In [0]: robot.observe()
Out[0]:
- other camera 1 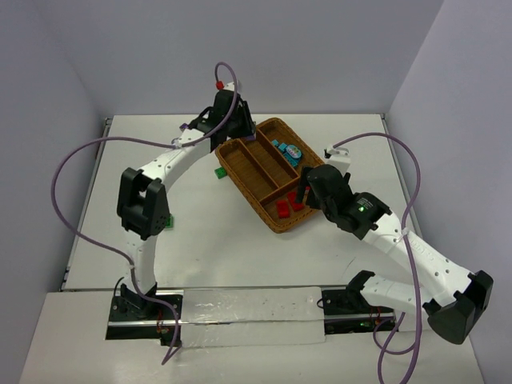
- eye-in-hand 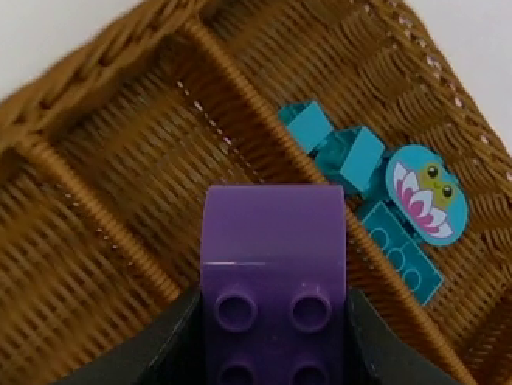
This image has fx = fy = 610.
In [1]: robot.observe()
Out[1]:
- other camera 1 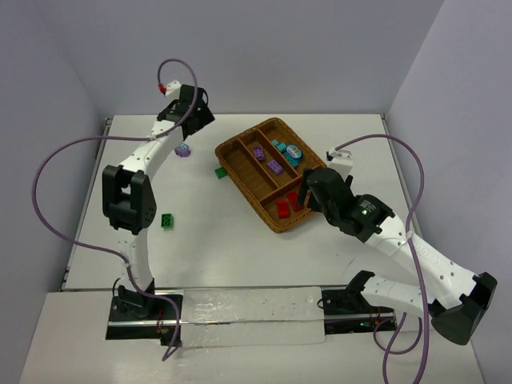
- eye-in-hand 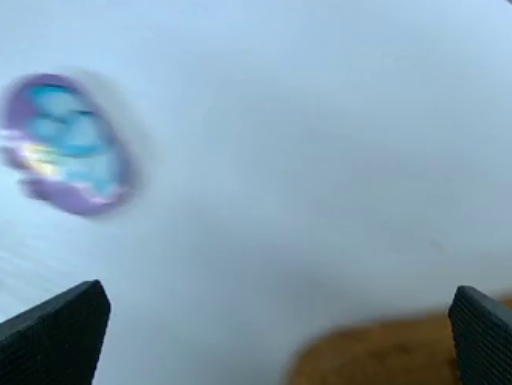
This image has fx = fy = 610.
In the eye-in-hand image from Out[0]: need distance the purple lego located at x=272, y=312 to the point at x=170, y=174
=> 19.5 centimeters
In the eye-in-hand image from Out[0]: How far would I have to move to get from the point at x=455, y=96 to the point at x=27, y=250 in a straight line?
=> 23.2 centimeters
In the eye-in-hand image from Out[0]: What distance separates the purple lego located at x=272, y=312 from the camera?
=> 12.9 centimeters
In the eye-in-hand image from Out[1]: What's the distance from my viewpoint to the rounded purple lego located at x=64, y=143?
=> 26.5 centimeters
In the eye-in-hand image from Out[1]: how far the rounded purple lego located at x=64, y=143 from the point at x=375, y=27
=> 17.2 centimeters
